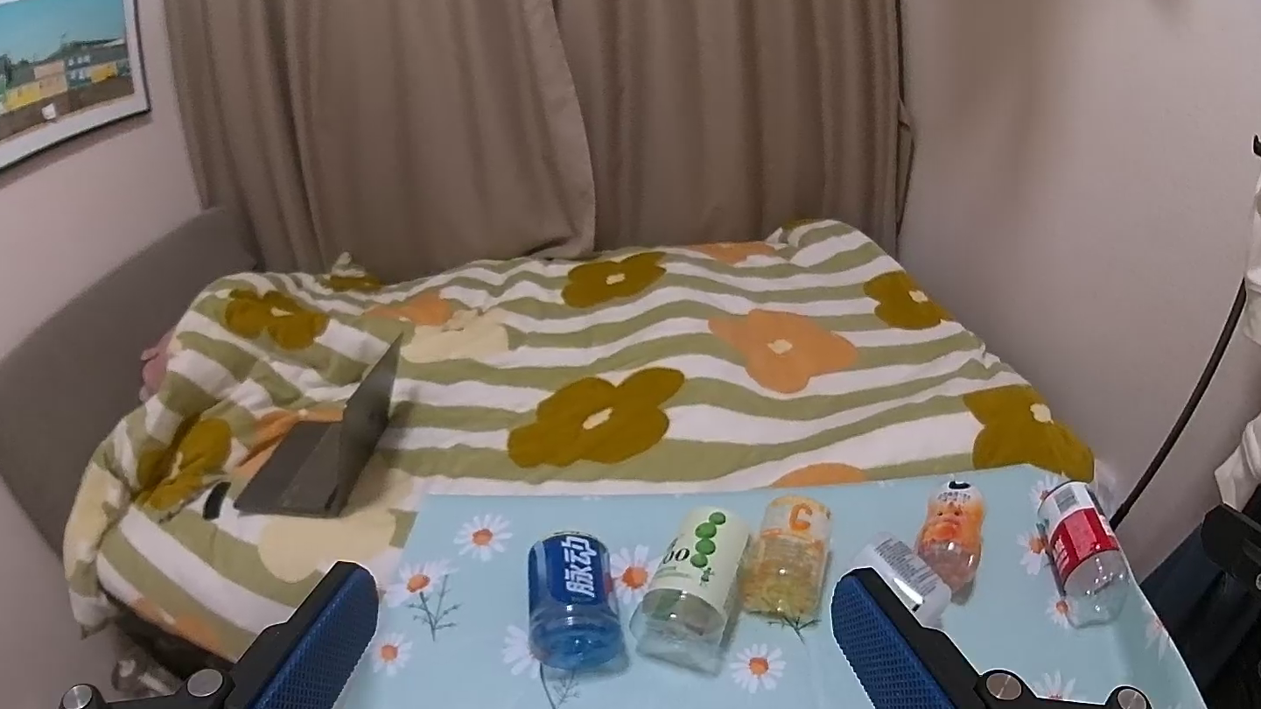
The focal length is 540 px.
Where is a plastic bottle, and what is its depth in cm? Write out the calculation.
Position in the image: (682, 614)
Edge pixels: (653, 576), (733, 594)
Apparent span = √((733 - 653)² + (594 - 576)²) = 82 px
True span ≈ 5.7 cm
Depth = focal length · true span / apparent span = 540 · 5.7 / 82 = 37.5 cm
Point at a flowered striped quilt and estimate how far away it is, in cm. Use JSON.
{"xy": [794, 358], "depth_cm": 99.5}
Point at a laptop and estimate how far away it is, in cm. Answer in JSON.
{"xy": [312, 473], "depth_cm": 84.4}
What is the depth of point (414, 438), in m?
0.927
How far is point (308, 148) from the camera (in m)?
1.325
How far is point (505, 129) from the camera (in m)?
1.316
